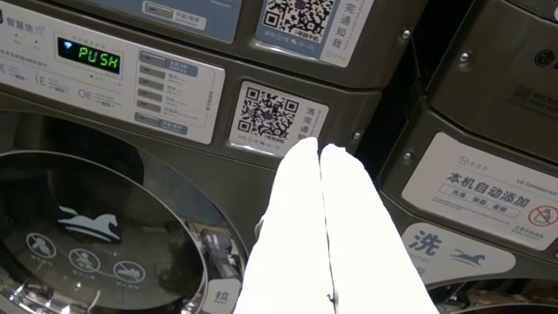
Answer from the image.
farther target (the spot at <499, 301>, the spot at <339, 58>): the spot at <499, 301>
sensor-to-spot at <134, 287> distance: 81.8 centimetres
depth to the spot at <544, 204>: 56.1 centimetres
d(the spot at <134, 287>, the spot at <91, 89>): 40.1 centimetres
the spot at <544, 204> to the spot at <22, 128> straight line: 65.8 centimetres
